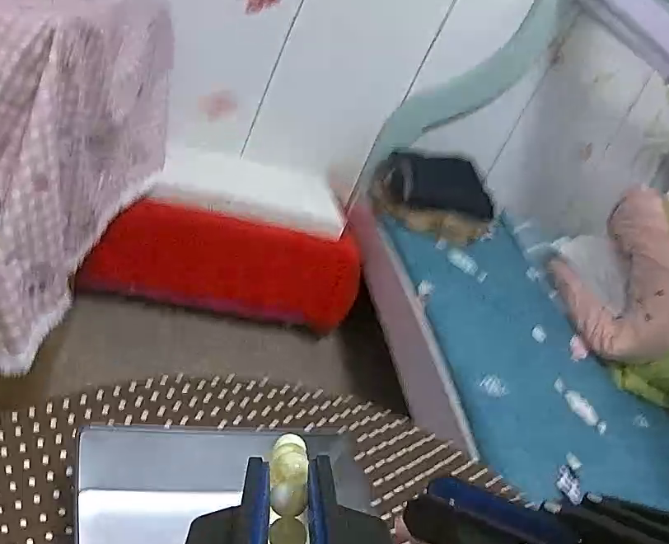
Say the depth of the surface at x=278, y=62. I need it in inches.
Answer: 54.9in
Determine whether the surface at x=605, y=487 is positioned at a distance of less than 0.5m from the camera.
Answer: no
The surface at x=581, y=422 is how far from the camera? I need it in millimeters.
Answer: 1043mm
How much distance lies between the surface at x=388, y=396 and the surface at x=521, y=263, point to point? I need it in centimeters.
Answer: 62.5cm
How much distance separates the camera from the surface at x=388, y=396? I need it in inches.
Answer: 58.7in
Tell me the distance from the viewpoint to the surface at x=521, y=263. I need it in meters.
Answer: 1.618m
